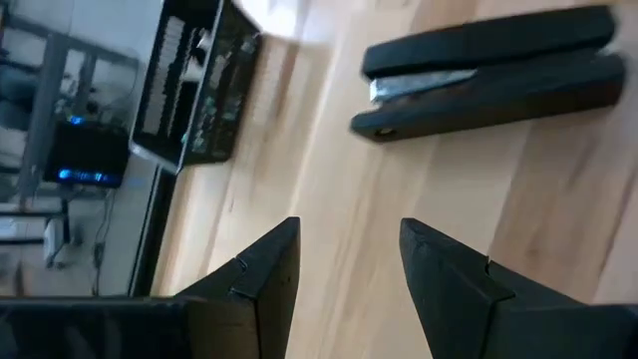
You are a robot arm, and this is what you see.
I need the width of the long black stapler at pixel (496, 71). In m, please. 0.051 meters
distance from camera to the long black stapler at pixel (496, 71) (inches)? 5.8 inches
